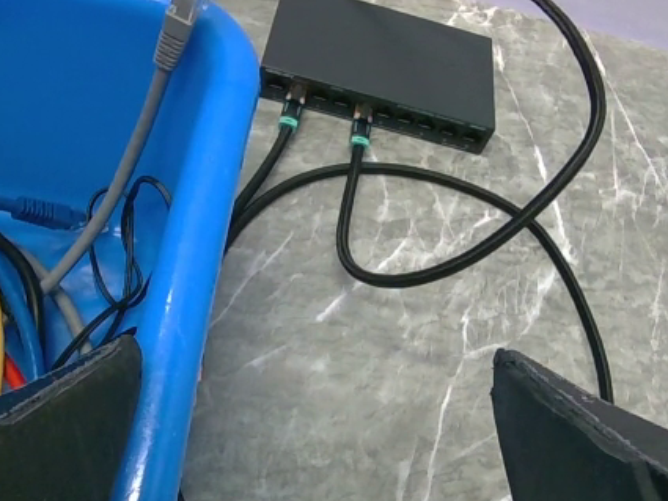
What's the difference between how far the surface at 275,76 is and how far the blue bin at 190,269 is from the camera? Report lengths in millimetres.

~229 mm

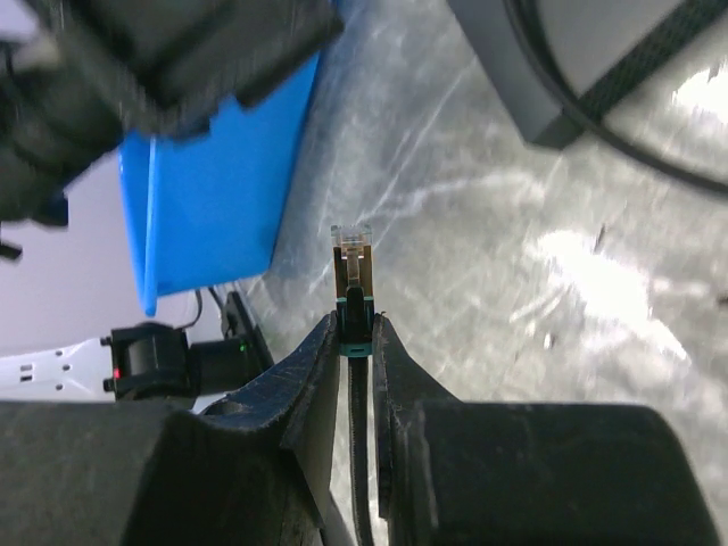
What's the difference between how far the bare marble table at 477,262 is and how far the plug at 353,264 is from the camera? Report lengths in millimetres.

~110 mm

